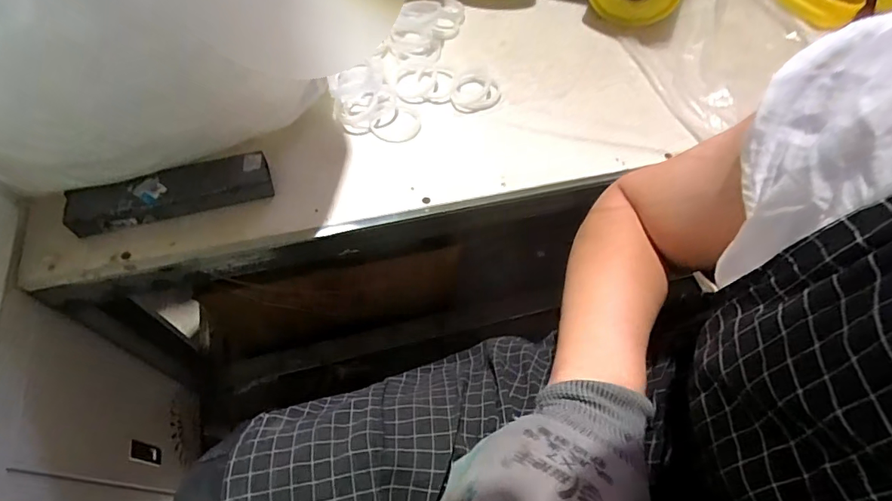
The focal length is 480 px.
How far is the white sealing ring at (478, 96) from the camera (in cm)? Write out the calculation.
Opposite edges: (449, 94), (501, 94)
Physical span ≈ 7.2 cm
Apparent span = 501 − 449 = 52 px
Depth = focal length × physical span ÷ apparent span = 480 × 7.2 ÷ 52 = 66.5 cm
